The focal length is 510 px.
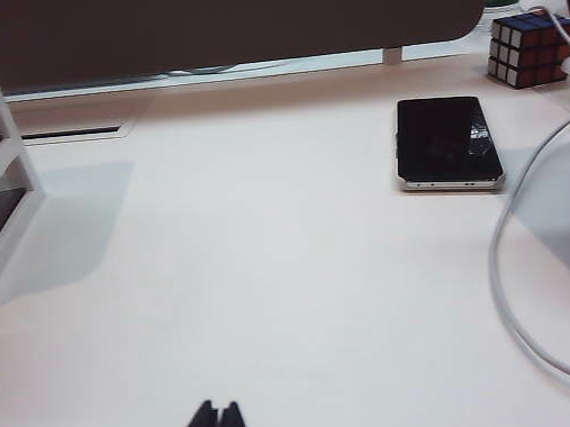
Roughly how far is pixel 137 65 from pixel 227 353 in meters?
0.484

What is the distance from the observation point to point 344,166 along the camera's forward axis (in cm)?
43.8

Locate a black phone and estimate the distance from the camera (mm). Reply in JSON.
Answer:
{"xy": [448, 142], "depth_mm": 432}

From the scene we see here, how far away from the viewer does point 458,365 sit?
0.832 ft

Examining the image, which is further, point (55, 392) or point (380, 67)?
point (380, 67)

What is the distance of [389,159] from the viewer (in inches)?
17.34

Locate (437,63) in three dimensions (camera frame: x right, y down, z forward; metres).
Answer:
(0.184, -0.181, 0.630)

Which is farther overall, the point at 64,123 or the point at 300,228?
the point at 64,123

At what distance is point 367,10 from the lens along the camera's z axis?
1.979 ft

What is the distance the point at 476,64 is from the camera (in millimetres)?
612

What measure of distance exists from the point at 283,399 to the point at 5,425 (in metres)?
0.140

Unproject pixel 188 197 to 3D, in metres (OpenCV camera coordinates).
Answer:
(-0.080, -0.014, 0.423)

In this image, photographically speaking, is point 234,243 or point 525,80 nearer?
point 234,243

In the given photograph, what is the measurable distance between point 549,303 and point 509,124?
9.35 inches

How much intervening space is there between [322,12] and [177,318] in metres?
0.438

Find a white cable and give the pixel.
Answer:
(496, 276)

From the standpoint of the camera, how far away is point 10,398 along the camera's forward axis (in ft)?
0.867

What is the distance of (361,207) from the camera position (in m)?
0.382

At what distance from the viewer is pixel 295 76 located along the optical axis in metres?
0.648
